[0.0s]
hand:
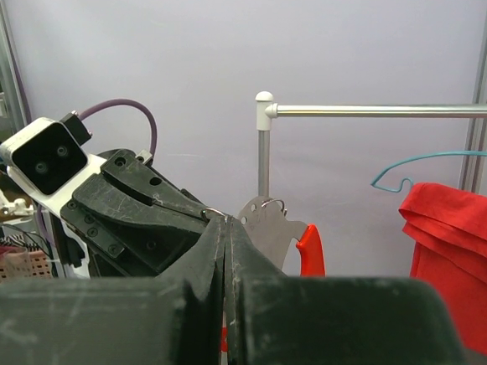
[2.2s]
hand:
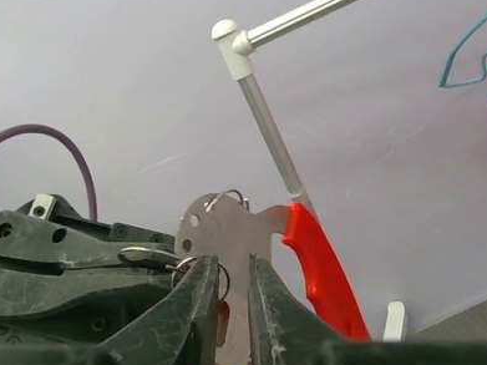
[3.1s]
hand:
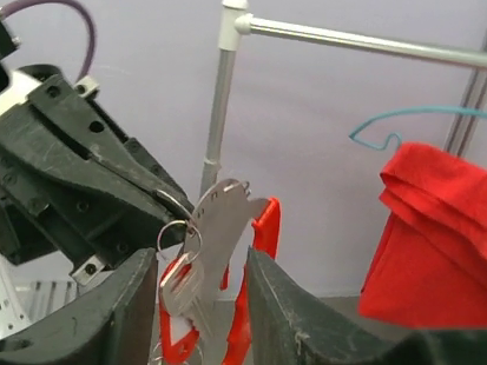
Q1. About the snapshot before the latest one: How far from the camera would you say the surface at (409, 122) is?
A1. 30.3 in.

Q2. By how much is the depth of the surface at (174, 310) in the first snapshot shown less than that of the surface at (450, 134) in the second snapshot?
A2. 29.2 in.

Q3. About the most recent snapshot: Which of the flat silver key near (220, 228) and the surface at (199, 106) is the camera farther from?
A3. The surface at (199, 106).

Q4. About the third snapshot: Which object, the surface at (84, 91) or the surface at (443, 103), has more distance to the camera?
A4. The surface at (443, 103).

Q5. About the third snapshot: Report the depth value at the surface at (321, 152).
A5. 35.0 in.

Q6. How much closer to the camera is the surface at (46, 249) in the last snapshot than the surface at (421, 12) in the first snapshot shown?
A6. 13.1 in.

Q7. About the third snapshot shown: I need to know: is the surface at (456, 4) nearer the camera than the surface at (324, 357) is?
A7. No.

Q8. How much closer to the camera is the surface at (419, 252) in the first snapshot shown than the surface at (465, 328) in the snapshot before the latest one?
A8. 5.6 in.

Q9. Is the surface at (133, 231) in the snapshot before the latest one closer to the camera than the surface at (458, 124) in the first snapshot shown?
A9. Yes.

